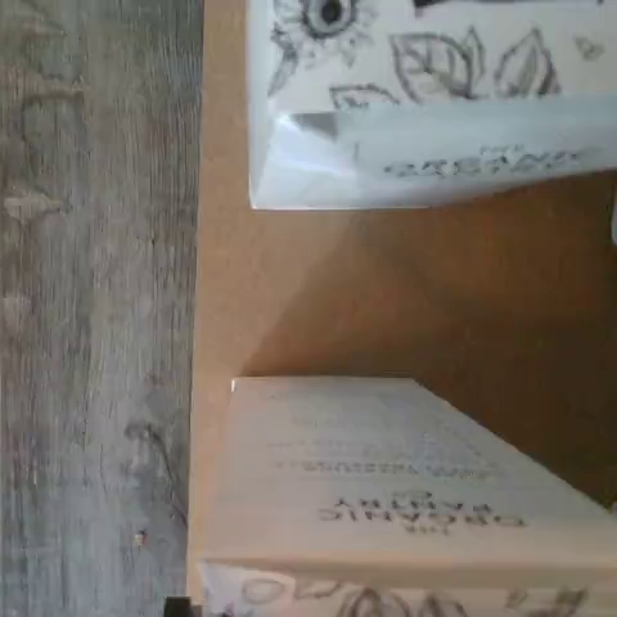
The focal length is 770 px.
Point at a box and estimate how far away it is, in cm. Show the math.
Position in the image: (364, 500)
Edges: (216, 497), (584, 497)
Span in the image = 584 - 216 = 368 px
True span ≈ 6.1 cm
Distance from the camera = focal length * true span / span in the image = 770 * 6.1 / 368 = 12.8 cm
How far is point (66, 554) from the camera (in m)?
0.36
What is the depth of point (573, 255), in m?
0.27
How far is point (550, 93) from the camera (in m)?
0.09
